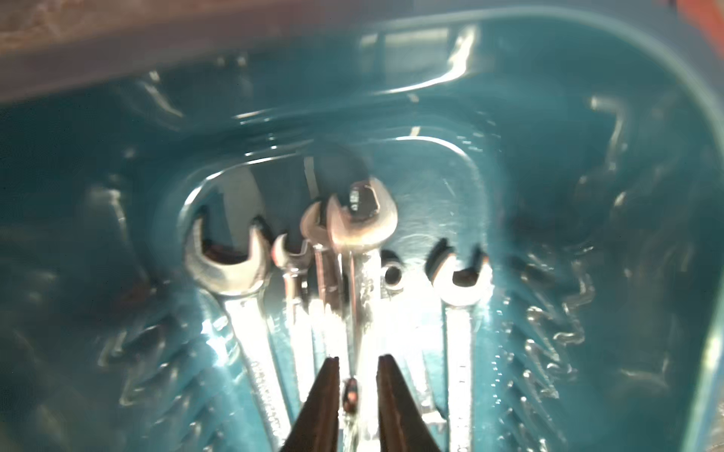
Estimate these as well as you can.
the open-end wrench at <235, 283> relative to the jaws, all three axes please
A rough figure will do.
left 2 inches, then up 1 inch, then forward 1 inch
